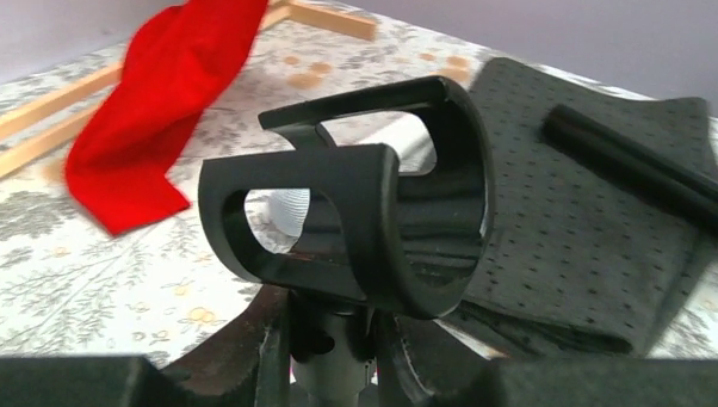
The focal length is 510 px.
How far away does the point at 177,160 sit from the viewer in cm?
44.5

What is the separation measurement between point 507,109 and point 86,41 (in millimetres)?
500

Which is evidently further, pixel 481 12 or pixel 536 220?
pixel 481 12

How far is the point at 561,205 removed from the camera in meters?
0.424

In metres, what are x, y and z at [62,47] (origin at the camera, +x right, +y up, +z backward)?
(-0.347, 0.183, -0.590)

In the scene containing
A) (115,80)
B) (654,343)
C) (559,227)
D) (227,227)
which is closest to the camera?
(227,227)

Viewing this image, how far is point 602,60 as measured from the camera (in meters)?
0.704

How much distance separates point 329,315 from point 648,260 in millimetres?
324

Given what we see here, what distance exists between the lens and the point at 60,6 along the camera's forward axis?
1.873 feet

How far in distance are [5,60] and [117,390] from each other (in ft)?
2.122

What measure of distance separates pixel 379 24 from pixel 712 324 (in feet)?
1.793

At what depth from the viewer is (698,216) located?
1.352 feet

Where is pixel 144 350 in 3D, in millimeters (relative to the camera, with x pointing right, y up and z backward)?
(-127, -87, -299)

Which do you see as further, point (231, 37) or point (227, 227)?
point (231, 37)

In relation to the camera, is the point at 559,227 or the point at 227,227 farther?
the point at 559,227

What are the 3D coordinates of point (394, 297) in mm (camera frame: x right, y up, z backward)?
(6, -16, -86)

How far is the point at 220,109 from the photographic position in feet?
1.699

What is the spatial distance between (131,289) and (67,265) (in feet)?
0.172

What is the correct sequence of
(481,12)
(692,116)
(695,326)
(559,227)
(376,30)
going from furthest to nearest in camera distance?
(481,12)
(376,30)
(692,116)
(559,227)
(695,326)

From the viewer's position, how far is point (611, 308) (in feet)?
1.042

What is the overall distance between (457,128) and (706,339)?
34.0 centimetres

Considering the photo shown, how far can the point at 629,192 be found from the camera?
0.448 metres

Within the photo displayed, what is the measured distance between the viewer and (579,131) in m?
0.477
